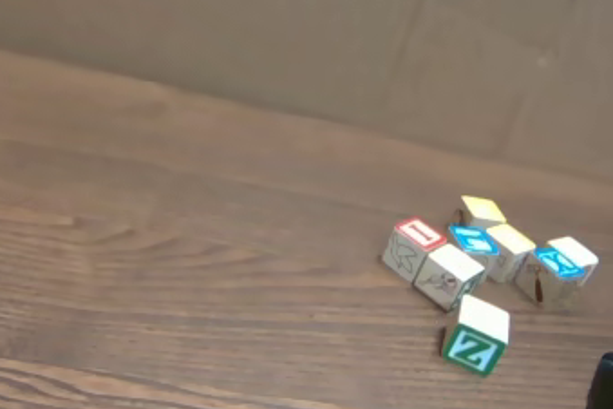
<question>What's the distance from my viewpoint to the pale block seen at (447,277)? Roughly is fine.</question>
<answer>Roughly 39 centimeters from the viewpoint.</answer>
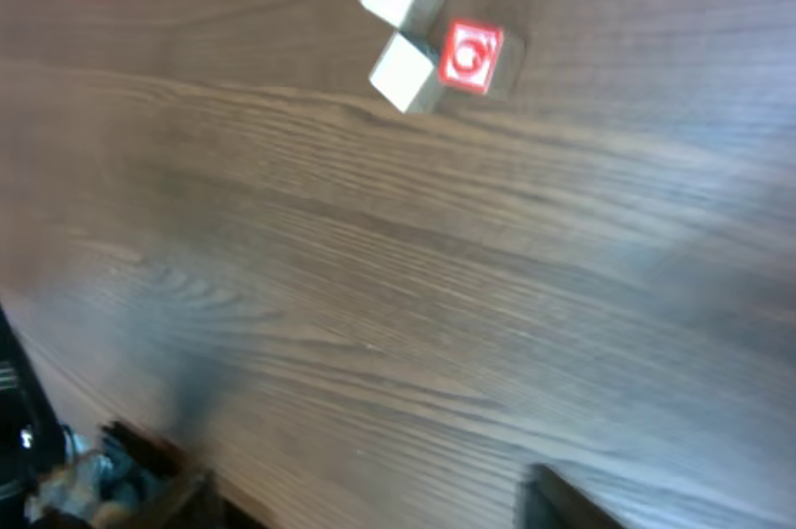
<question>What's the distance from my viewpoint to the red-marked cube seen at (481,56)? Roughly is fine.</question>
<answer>Roughly 28 centimeters from the viewpoint.</answer>
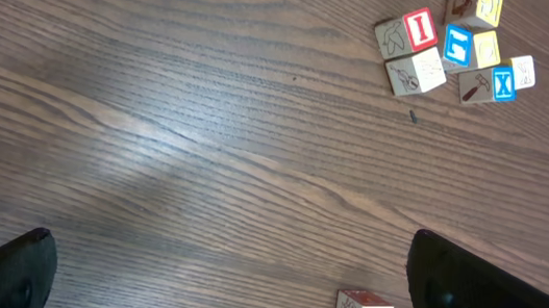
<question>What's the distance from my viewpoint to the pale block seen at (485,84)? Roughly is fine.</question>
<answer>Roughly 30 centimeters from the viewpoint.</answer>
